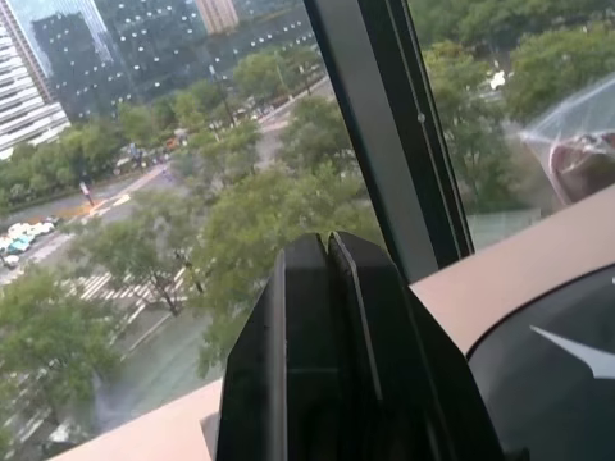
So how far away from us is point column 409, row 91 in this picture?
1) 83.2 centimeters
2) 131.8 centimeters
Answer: 1)
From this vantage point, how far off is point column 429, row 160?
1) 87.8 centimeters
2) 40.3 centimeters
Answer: 1)
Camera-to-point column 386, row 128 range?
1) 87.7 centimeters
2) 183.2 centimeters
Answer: 1)
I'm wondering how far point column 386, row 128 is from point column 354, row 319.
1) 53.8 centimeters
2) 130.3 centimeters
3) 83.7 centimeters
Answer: 3)
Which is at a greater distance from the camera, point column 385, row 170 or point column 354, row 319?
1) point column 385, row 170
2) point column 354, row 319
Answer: 1)
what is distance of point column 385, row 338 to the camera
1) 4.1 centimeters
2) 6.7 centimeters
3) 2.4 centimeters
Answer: 2)
